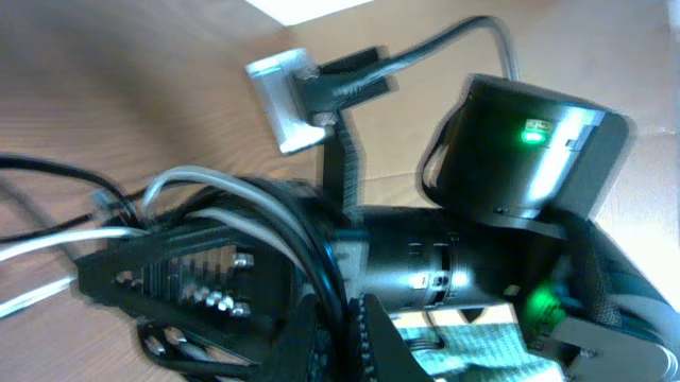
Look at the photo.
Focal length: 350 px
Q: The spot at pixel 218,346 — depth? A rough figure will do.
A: 14 cm or so.
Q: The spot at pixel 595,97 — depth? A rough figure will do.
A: 71 cm or so.
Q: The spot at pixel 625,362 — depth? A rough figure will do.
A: 15 cm or so.
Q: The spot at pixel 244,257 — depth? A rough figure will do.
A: 14 cm or so.
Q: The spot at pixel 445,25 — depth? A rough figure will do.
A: 76 cm or so.
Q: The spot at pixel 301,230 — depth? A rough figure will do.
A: 10 cm or so.
